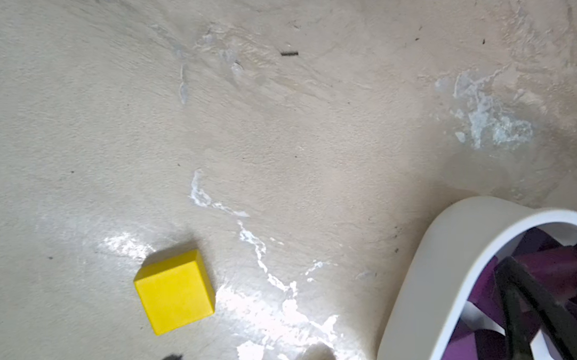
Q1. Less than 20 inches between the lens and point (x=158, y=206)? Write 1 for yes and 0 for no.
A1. 1

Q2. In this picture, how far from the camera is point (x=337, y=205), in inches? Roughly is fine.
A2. Along the camera's viewing axis, point (x=337, y=205) is 8 inches out.

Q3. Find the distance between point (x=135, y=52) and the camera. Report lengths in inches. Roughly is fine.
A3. In camera coordinates, point (x=135, y=52) has a depth of 7 inches.

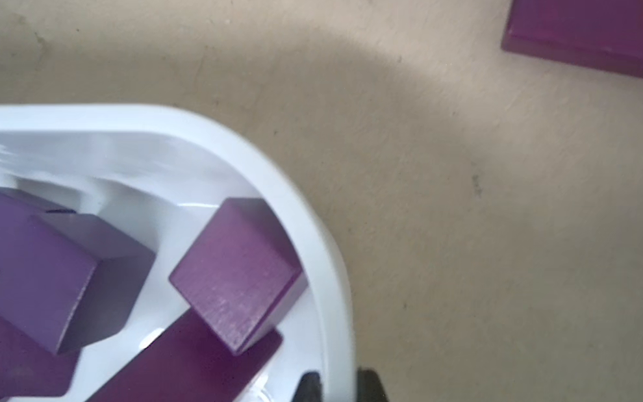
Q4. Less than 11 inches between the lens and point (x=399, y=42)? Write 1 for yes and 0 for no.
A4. 1

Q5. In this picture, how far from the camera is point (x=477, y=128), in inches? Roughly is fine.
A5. Along the camera's viewing axis, point (x=477, y=128) is 6 inches out.

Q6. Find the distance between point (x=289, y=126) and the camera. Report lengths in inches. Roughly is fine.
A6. In camera coordinates, point (x=289, y=126) has a depth of 6 inches.

